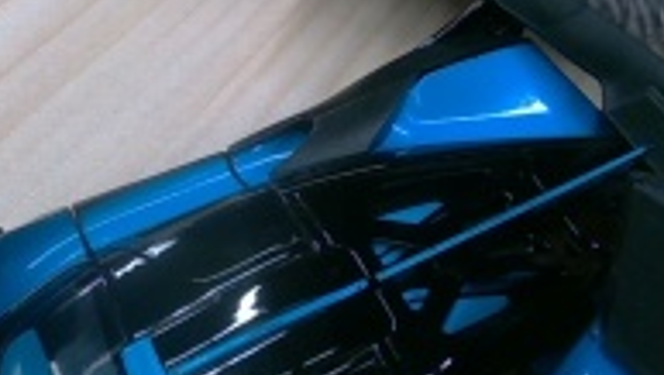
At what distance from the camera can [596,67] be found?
4.73 inches

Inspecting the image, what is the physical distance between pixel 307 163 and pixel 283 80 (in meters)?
0.04

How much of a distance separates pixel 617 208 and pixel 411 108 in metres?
0.03

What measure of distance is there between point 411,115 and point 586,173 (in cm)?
2.6

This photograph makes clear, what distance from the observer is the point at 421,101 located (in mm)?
117

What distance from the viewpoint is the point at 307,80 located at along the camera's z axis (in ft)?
0.49

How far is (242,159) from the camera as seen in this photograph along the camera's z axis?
4.40 inches

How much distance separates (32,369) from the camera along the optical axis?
0.302 ft

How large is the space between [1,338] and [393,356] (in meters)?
0.05

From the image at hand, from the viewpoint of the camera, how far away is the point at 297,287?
0.300 ft

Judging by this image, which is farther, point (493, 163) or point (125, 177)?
point (125, 177)

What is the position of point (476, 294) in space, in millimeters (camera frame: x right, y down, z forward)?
(18, 14, 100)

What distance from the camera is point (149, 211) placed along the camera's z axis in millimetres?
105

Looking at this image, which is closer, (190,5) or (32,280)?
(32,280)

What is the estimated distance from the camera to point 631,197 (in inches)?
3.46

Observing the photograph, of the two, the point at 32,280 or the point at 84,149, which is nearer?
the point at 32,280

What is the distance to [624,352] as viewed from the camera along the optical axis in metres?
0.10

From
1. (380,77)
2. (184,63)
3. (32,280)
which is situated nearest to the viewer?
(32,280)

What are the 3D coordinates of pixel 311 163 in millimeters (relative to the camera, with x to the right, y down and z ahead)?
(-3, -4, 109)

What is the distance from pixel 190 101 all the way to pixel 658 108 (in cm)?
7.9

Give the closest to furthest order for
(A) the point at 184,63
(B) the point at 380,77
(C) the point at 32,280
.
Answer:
1. (C) the point at 32,280
2. (B) the point at 380,77
3. (A) the point at 184,63

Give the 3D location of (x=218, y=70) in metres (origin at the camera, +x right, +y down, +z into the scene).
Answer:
(-0.023, -0.023, 0.147)

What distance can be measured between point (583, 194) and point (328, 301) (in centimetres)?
4.2
